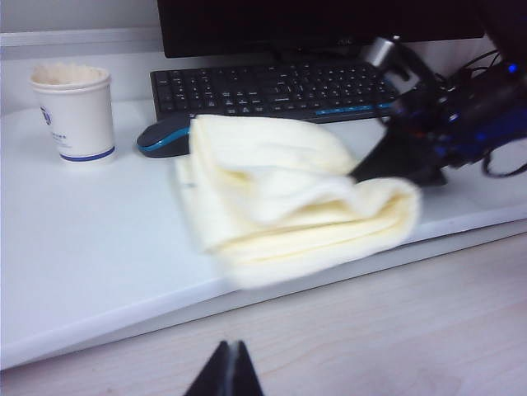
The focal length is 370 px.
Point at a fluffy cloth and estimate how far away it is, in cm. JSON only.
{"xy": [273, 204], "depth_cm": 29.4}
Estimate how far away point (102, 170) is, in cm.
40.5
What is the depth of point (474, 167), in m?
0.42
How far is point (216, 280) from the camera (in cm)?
27.3
